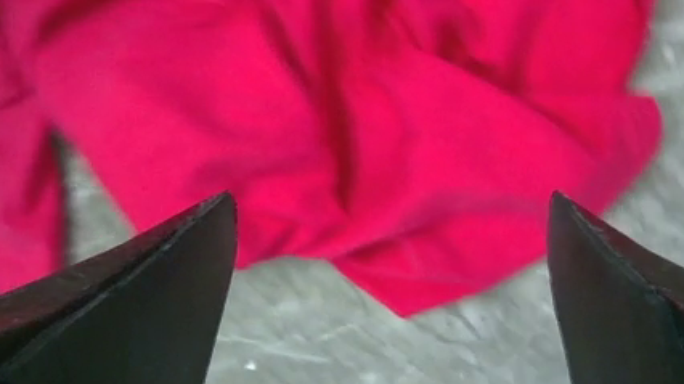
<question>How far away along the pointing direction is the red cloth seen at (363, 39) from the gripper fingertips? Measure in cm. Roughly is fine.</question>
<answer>18 centimetres</answer>
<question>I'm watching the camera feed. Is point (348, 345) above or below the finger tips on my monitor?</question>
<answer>Below</answer>
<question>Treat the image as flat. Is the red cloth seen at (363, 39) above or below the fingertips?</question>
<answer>Above</answer>
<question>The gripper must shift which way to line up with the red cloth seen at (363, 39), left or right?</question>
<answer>Left</answer>
